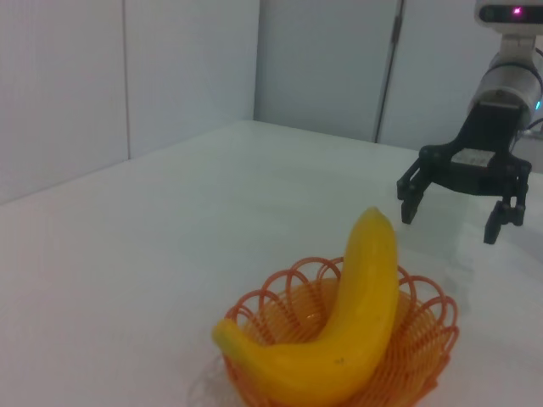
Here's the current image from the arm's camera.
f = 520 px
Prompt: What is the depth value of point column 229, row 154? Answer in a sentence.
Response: The distance between the lens and point column 229, row 154 is 31.1 inches.

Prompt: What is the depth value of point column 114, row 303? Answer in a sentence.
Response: The distance between the lens and point column 114, row 303 is 15.8 inches.

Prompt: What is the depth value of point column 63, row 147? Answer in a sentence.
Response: The distance between the lens and point column 63, row 147 is 24.2 inches.

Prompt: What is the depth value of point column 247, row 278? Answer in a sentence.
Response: The distance between the lens and point column 247, row 278 is 17.7 inches.

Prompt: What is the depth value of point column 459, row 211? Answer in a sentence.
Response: The distance between the lens and point column 459, row 211 is 25.0 inches.

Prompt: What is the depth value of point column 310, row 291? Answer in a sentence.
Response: The distance between the lens and point column 310, row 291 is 14.8 inches.

